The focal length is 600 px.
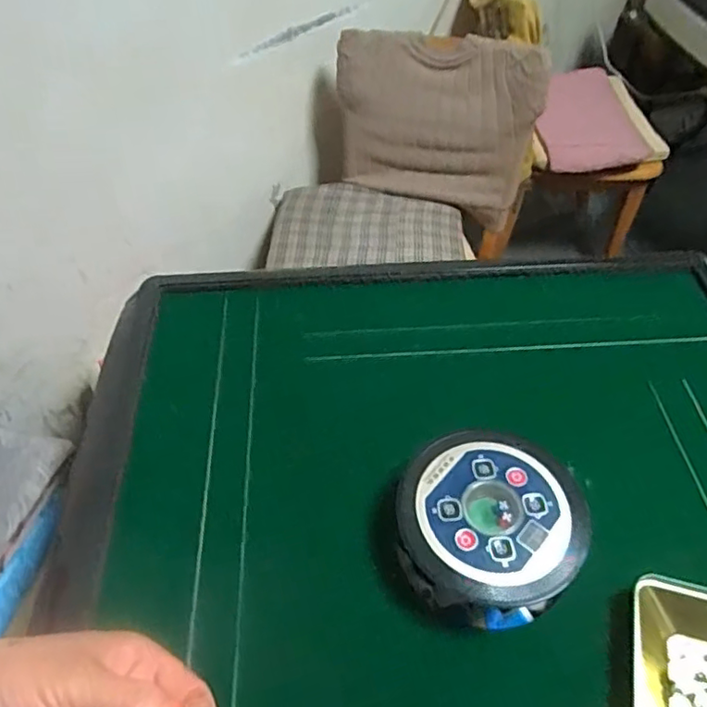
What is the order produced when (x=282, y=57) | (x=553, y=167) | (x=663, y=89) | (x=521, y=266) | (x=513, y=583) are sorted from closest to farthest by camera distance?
1. (x=513, y=583)
2. (x=521, y=266)
3. (x=282, y=57)
4. (x=553, y=167)
5. (x=663, y=89)

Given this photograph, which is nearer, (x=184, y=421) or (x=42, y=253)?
(x=184, y=421)

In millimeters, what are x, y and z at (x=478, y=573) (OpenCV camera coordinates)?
(120, 211, 579)

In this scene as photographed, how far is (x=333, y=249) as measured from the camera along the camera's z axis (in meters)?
1.224

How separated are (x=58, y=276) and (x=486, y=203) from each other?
35.17 inches

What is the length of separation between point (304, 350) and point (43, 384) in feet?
2.130

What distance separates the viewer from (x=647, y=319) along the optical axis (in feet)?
2.821

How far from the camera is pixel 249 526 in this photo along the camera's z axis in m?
0.775

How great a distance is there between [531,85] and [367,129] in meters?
0.335

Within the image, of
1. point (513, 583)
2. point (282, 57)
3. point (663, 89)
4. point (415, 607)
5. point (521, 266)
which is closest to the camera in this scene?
point (513, 583)

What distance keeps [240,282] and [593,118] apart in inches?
47.70

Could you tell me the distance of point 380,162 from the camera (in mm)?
1338

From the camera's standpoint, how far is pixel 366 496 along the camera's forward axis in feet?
2.605

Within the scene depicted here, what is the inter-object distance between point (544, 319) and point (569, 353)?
62 millimetres

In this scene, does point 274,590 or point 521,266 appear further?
point 521,266

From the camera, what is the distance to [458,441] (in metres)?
0.671

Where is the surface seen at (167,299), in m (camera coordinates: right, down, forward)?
(-0.273, -0.080, 0.888)

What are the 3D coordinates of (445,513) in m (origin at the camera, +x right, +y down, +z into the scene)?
(0.095, 0.164, 0.622)

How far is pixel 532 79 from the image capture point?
3.707ft

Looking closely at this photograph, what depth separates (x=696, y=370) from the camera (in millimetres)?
833

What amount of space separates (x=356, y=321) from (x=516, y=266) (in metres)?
0.265

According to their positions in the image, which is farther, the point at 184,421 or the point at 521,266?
the point at 521,266

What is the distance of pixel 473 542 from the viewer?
0.601 meters
